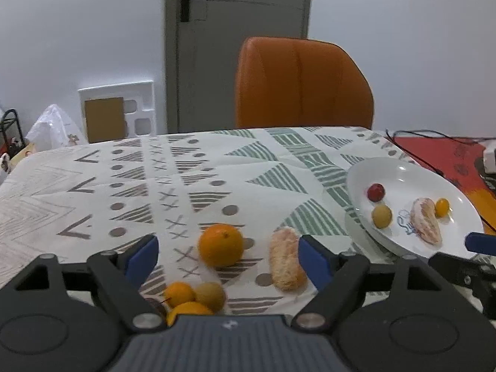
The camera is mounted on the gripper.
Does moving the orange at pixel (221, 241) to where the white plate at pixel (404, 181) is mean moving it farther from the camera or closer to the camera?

Farther

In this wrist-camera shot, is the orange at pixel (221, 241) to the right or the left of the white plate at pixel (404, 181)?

Left

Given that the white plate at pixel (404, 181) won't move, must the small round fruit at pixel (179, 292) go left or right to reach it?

Right

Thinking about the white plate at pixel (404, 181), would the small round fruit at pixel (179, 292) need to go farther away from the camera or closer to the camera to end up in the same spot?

Farther

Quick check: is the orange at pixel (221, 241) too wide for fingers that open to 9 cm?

No

